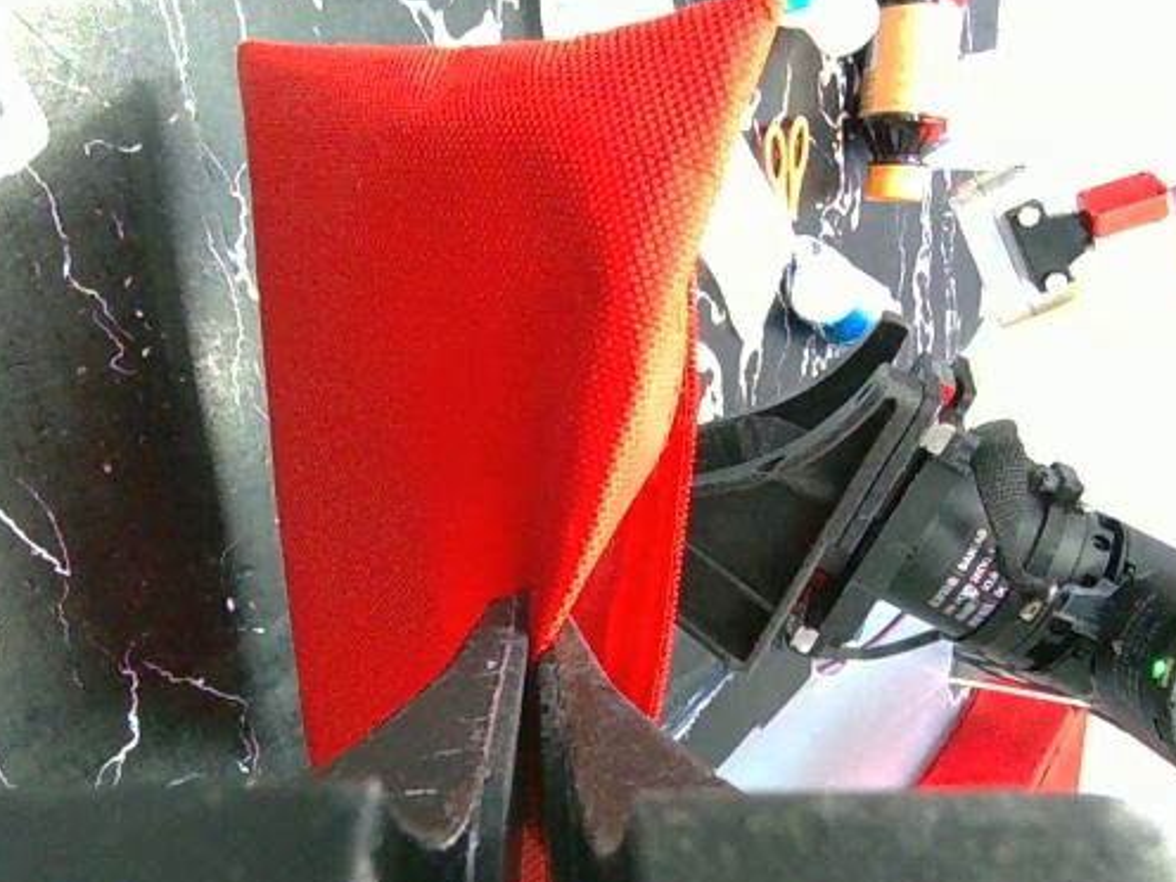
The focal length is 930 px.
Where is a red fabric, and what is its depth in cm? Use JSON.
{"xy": [482, 216], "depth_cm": 12.7}
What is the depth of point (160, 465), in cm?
23.2
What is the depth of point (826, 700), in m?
0.617
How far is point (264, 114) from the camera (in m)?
0.158
